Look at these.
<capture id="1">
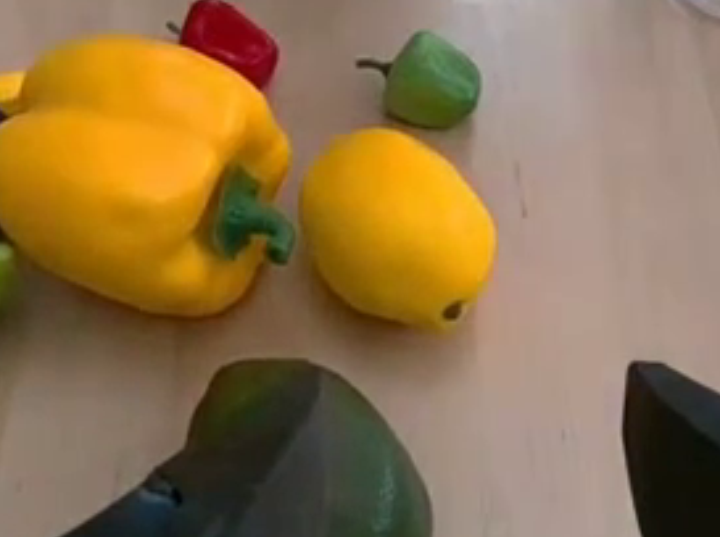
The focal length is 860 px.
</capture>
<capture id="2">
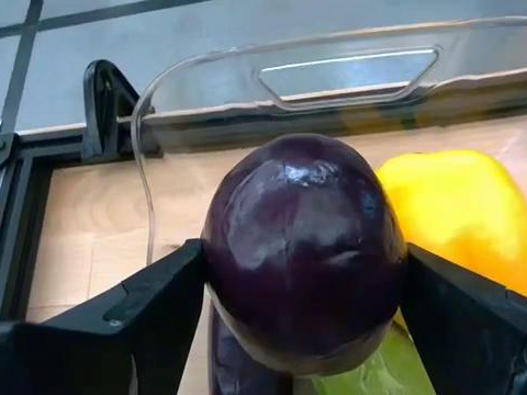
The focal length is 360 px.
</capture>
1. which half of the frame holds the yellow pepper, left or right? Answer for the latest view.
right
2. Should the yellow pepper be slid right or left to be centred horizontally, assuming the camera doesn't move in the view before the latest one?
right
